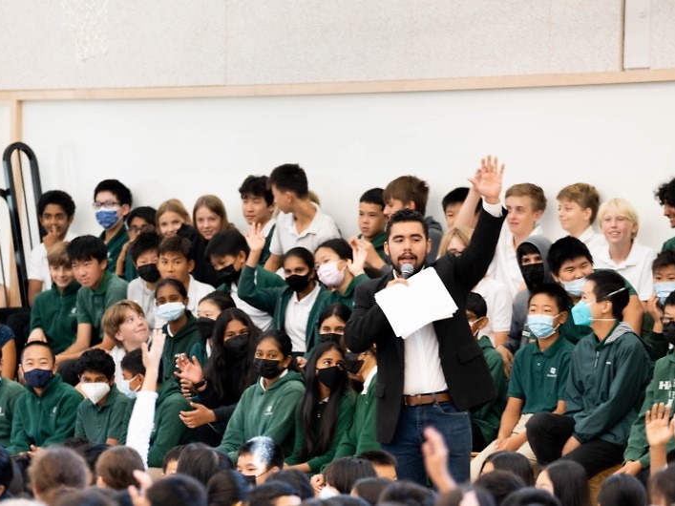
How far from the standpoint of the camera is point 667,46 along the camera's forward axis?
13659 mm

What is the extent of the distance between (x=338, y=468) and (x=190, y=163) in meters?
7.46

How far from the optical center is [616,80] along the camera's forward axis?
13.8m

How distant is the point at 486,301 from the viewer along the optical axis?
1281 cm

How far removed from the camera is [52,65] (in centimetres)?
1769

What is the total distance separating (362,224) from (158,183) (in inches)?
117

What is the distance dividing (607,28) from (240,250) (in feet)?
7.31

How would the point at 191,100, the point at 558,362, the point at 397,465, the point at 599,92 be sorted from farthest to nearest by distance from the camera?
1. the point at 191,100
2. the point at 599,92
3. the point at 558,362
4. the point at 397,465

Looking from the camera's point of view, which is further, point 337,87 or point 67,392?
point 337,87

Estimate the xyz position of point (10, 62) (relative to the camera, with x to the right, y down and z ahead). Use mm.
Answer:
(-2178, -1267, 18035)

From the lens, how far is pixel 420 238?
30.5 ft

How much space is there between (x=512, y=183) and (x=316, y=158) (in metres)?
1.74

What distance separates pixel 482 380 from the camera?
9355 mm

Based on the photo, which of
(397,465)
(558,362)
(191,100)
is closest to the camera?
(397,465)

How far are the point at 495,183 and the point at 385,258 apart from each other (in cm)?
472

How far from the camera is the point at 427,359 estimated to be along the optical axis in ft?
31.1

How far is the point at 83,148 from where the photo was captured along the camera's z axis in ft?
57.6

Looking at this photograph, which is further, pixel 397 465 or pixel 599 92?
pixel 599 92

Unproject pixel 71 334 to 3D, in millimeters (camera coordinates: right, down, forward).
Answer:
(-1474, 452, 15012)

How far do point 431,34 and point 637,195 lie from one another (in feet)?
6.43

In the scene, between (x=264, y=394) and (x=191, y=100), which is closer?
(x=264, y=394)

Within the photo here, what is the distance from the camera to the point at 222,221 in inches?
597

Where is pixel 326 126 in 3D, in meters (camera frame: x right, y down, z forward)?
(-0.07, -0.73, 15.73)
